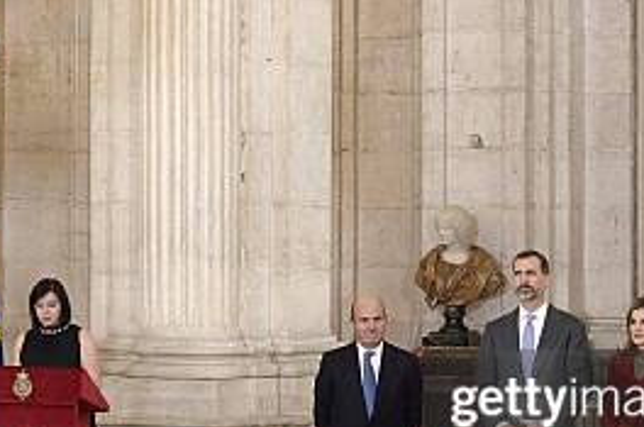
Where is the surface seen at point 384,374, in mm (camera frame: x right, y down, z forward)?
(232, 600, 10621)

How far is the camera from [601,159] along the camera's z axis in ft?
56.4

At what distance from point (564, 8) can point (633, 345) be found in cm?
705

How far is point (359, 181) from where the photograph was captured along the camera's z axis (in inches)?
709

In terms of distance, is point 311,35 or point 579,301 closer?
point 311,35

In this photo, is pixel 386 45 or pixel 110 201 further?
pixel 386 45

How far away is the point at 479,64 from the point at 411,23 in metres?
0.88

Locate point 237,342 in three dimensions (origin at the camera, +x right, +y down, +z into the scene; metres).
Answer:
(-0.34, 0.53, 11.62)

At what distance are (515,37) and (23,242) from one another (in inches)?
153

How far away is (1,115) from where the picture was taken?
1899 cm

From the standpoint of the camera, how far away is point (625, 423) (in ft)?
32.3

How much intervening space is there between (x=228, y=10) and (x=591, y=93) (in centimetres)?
596

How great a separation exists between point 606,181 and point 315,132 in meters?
5.48

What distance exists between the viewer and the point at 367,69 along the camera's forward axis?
1801 centimetres

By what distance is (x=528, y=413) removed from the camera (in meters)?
9.87

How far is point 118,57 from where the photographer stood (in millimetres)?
11901

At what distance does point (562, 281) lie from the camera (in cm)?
1715

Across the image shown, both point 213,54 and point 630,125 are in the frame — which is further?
point 630,125

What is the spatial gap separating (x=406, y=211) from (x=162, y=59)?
20.9ft

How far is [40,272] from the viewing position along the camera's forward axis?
18991 mm

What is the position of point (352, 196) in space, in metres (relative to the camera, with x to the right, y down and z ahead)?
(0.19, -0.11, 18.01)
